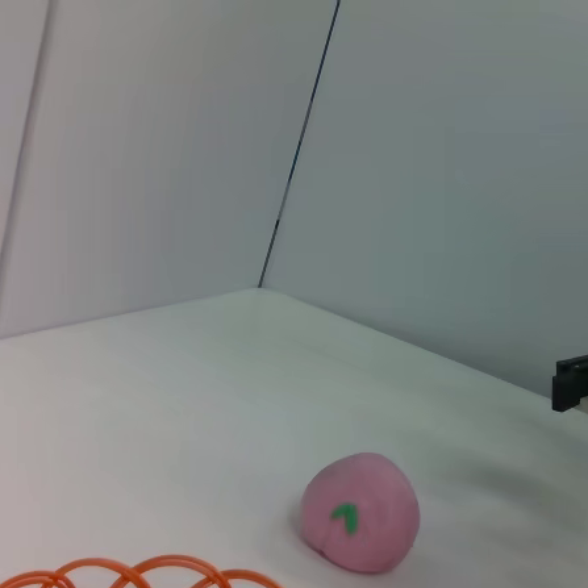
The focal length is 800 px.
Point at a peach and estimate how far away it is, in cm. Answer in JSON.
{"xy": [361, 512], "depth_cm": 40.9}
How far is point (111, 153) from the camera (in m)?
0.607
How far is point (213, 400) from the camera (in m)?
0.577
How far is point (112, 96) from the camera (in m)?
0.586
